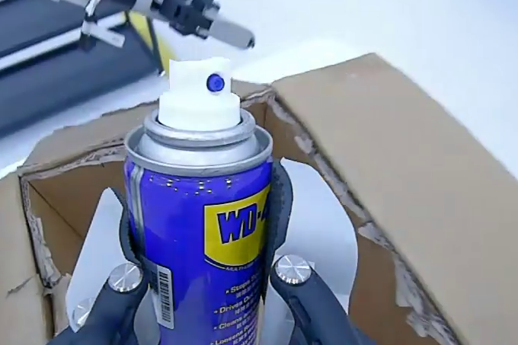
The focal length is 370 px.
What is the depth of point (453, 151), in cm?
28.5
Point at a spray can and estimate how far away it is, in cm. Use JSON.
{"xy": [197, 166], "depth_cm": 9.4}
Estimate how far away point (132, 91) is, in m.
1.559
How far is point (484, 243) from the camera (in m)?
0.244
